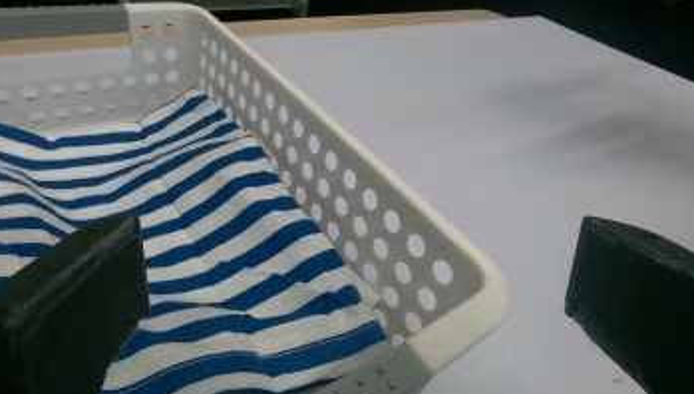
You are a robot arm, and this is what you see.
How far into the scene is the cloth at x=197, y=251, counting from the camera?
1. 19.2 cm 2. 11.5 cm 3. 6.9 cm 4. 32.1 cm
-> 1
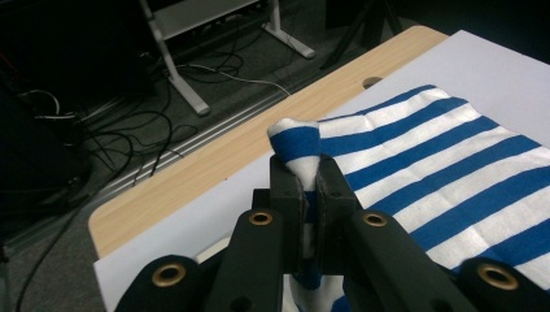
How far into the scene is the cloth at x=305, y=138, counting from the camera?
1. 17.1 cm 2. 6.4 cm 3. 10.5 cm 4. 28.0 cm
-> 3
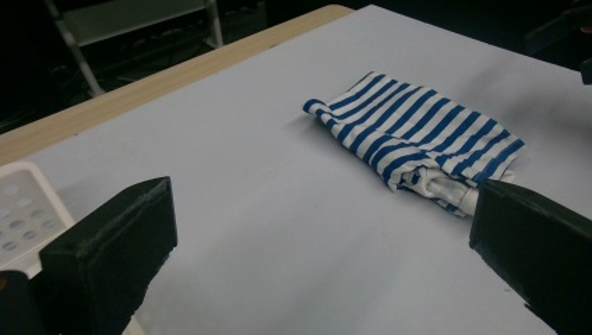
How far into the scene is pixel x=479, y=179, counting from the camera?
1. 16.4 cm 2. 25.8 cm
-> 2
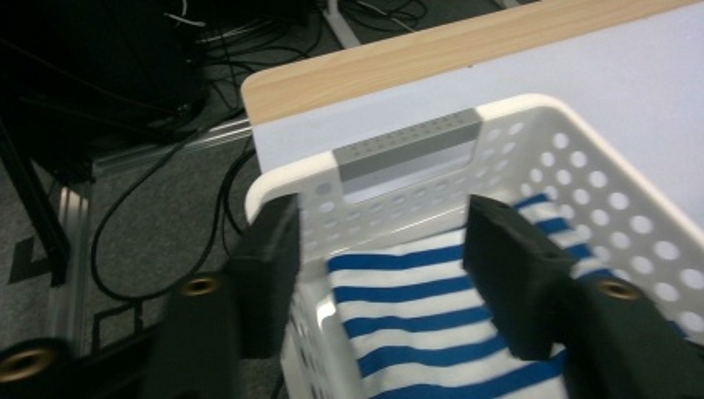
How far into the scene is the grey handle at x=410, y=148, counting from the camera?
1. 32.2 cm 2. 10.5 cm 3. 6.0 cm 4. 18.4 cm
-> 4
